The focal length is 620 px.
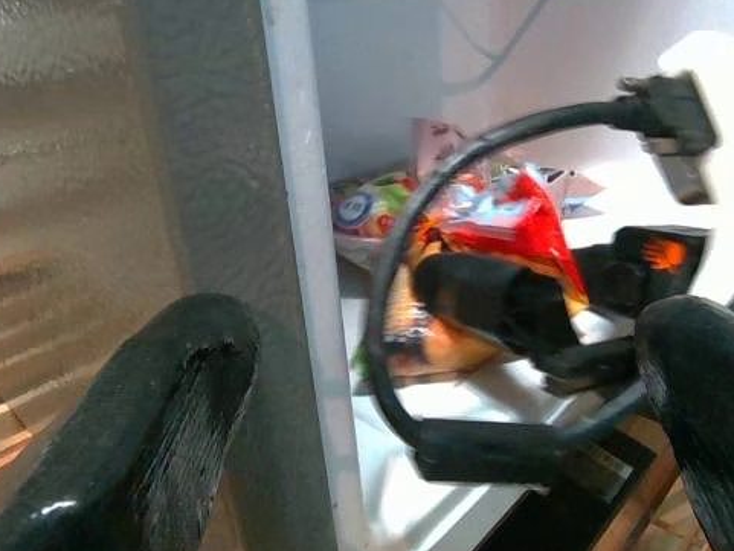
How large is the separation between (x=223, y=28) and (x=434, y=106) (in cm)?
38.7

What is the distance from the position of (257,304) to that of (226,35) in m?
0.046

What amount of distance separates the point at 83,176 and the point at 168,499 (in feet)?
0.225

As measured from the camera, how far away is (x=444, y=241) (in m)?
0.256

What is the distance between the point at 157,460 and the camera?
67 millimetres

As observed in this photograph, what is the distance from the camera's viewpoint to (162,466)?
0.224ft

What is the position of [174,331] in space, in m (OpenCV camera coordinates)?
(-0.024, 0.007, 0.081)

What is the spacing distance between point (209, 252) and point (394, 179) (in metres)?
0.228

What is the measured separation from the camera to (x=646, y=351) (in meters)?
0.094

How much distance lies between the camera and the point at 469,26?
46.2 cm

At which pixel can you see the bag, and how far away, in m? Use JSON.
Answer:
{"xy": [518, 229], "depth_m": 0.226}

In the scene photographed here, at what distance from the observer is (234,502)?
0.410 ft

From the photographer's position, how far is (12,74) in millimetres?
121

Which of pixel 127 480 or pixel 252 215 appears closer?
pixel 127 480

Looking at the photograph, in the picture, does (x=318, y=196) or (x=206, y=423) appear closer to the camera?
(x=206, y=423)

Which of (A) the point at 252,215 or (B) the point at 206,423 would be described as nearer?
(B) the point at 206,423

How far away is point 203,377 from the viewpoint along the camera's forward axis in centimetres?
7.9

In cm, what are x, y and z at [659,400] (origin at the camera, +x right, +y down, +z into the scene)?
(4.4, 1.9, 9.2)
